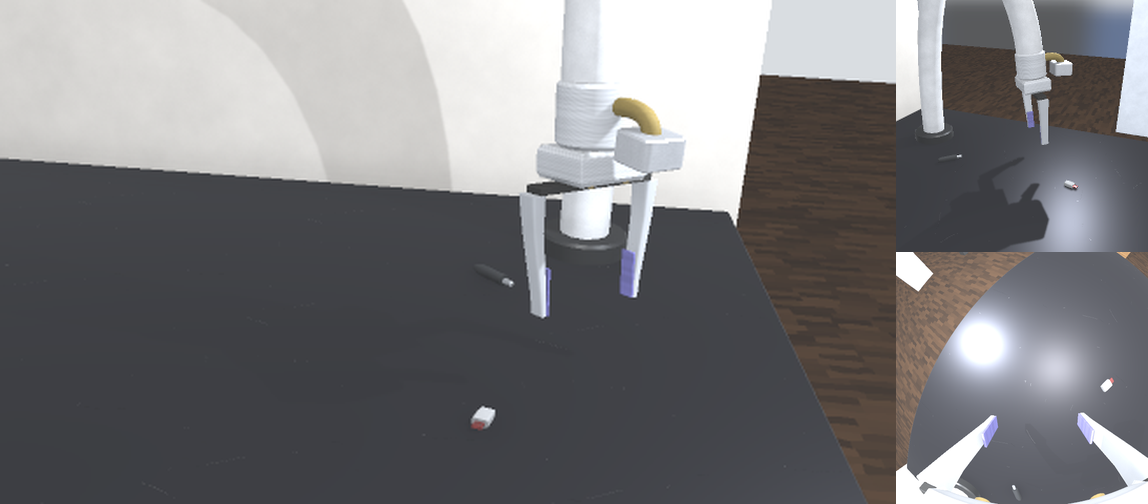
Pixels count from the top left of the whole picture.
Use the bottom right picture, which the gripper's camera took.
(1) Which side of the fingers is the plug near (1107, 385) on, and how far over? [cm]
Solution: 10.8 cm to the right to line up with the plug near (1107, 385).
(2) What distance separates the plug near (1107, 385) from the camera? [cm]
Solution: Roughly 17.7 cm from the viewpoint.
(3) I'm the arm. In my wrist camera, how far is the plug near (1107, 385) above or below where I'm pointing? [cm]
Solution: Offset is 2.6 cm up.
